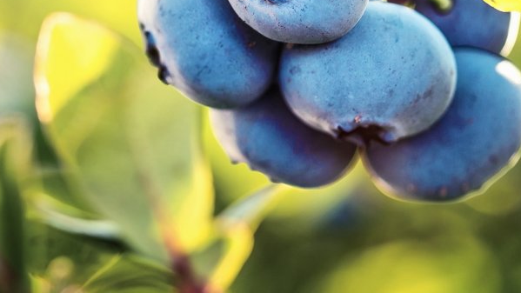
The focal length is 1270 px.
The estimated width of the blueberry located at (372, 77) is 1.4 cm.
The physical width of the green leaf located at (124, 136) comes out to 1.5 cm.
